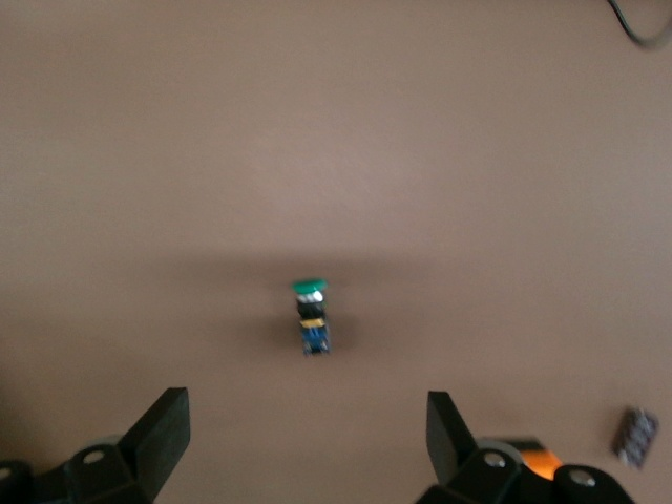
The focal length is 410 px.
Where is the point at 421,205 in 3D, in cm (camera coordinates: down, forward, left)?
(-5.4, 45.5, -9.3)

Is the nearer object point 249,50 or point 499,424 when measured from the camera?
point 249,50

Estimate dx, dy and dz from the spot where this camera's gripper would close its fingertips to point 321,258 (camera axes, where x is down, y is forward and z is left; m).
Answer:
(-0.054, 0.293, 0.008)

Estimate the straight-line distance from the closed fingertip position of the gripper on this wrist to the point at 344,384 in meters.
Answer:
0.325

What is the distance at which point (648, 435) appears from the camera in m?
0.468

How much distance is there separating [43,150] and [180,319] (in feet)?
0.762

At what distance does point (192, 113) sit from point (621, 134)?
0.476 metres

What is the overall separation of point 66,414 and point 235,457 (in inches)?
7.89

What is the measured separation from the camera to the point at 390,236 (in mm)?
457

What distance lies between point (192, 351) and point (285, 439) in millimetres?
151

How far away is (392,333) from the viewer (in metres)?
0.470

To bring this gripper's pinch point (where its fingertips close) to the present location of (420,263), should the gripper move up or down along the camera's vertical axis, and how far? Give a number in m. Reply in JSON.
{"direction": "up", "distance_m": 0.049}

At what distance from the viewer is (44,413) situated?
1.519ft

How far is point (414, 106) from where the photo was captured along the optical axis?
44.2 centimetres

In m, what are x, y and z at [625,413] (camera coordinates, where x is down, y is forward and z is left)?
(0.195, 0.492, -0.351)

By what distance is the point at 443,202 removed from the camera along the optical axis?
455 mm

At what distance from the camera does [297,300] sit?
44.2 centimetres

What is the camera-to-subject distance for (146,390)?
0.465m

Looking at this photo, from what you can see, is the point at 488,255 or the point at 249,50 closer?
the point at 249,50

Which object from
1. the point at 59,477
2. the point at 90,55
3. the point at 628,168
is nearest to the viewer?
the point at 59,477

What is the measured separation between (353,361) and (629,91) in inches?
17.11

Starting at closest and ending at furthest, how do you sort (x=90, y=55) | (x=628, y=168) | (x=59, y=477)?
(x=59, y=477) < (x=90, y=55) < (x=628, y=168)

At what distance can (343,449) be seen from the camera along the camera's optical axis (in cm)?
48.4

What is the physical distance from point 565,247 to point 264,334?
36.1 centimetres

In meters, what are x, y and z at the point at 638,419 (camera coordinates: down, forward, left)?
(0.197, 0.477, -0.356)

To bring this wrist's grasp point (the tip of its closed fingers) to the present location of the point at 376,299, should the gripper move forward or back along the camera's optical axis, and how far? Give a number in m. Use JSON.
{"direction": "forward", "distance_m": 0.301}

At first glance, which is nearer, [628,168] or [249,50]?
[249,50]
